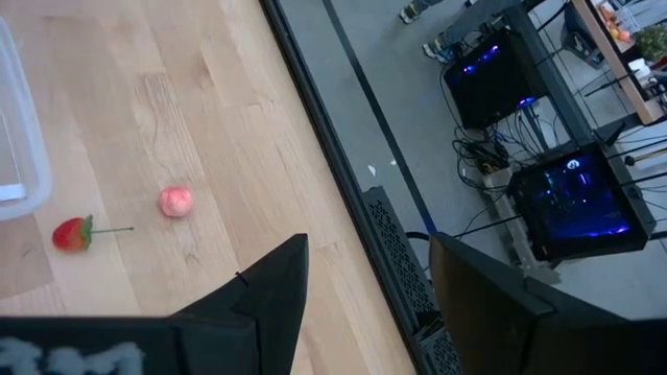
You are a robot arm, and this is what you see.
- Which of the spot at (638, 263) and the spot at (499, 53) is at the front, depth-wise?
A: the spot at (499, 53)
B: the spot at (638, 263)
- A
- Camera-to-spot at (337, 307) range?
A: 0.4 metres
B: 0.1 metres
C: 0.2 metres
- A
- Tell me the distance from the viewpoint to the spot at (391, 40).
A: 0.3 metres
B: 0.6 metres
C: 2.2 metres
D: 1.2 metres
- C
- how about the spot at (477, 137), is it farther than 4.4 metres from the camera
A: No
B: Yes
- A
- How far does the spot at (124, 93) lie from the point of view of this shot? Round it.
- 0.3 metres
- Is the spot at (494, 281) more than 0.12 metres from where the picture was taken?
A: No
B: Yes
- A
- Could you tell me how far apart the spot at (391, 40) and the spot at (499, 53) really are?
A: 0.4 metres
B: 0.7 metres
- B
